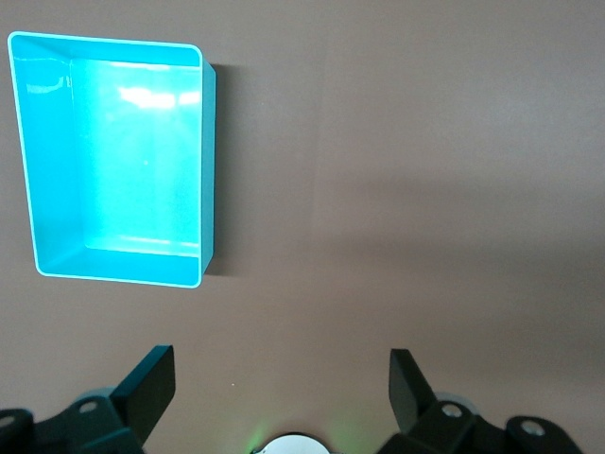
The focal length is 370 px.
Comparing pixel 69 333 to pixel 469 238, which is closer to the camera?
pixel 469 238

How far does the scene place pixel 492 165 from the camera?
1.867 ft

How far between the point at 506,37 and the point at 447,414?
59.4 centimetres

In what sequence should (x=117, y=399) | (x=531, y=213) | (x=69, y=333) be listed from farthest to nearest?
(x=69, y=333)
(x=531, y=213)
(x=117, y=399)

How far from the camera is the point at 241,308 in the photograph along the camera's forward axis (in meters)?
0.634

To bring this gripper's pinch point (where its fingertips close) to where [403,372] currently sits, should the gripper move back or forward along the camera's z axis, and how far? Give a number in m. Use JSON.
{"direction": "back", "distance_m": 0.036}

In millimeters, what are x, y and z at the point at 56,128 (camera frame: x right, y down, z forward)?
(-365, -151, 532)

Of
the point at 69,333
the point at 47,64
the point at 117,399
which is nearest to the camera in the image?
the point at 117,399

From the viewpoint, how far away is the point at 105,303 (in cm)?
63.8

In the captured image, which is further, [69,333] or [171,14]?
[69,333]

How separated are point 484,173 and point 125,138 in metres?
0.566

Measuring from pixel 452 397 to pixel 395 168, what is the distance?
43.3cm

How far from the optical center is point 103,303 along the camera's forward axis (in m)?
0.638

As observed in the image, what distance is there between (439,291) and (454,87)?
12.85 inches

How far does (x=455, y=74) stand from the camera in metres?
0.539

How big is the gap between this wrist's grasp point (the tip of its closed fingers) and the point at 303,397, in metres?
0.566

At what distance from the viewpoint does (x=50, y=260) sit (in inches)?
21.40

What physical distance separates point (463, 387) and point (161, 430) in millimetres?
575

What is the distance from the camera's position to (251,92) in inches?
21.68

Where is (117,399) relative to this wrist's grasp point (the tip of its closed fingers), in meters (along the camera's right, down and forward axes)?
(-0.049, -0.009, -0.050)

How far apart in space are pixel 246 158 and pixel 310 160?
10.1 centimetres

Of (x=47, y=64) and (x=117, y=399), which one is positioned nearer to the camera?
(x=117, y=399)

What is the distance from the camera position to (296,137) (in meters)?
0.565

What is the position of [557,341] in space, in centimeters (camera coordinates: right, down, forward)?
(44.2, 19.4, 63.7)

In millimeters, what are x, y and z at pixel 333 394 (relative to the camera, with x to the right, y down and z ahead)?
(51, 301, 671)

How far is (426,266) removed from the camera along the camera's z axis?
610mm

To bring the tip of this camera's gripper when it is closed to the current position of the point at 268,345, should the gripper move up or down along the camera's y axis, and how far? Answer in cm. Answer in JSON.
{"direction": "down", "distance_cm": 14.1}
